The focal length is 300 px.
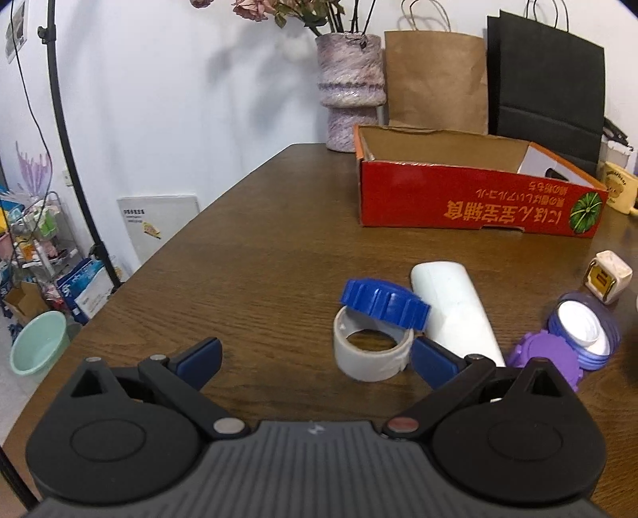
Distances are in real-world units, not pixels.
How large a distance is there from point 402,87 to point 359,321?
51.7 cm

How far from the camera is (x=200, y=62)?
601 mm

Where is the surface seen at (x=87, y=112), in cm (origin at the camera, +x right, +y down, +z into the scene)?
(-87.0, -58.1, 75.9)

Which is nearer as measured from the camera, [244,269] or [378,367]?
[378,367]

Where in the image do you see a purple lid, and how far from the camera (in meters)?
[556, 348], 0.135 meters

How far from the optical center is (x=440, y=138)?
17.01 inches

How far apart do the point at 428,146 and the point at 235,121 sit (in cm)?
49.8

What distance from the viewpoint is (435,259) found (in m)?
0.249

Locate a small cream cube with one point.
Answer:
(607, 275)

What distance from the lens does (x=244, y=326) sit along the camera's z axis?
19.9 cm

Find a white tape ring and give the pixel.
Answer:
(371, 351)

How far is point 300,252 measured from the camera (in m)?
0.270

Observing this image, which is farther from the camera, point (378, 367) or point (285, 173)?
point (285, 173)

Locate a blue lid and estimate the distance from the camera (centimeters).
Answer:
[384,302], 15.0 centimeters

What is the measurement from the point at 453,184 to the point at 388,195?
0.066m

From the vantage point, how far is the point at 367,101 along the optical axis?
474mm

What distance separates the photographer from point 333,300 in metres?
0.216

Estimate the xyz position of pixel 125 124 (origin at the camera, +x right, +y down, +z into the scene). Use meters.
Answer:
(-0.639, -0.472, 0.758)

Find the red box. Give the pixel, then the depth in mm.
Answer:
[474, 199], 264 mm

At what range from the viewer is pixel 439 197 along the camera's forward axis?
268 mm

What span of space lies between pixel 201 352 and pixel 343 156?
48.9 cm

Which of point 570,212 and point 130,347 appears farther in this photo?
point 570,212

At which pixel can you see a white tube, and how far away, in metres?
(455, 310), 0.172 metres
